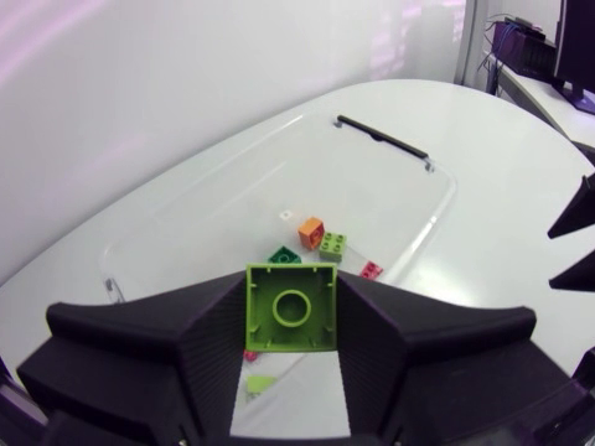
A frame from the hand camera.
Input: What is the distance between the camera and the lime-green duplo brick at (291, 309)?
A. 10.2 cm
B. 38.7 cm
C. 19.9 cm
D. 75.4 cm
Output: A. 10.2 cm
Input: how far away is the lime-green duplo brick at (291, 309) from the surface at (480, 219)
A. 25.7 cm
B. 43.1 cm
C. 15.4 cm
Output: B. 43.1 cm
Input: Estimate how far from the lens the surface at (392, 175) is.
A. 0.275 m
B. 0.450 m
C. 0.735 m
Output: A. 0.275 m
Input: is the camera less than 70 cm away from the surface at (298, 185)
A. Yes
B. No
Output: A. Yes
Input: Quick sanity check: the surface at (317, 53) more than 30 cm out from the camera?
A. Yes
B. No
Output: A. Yes
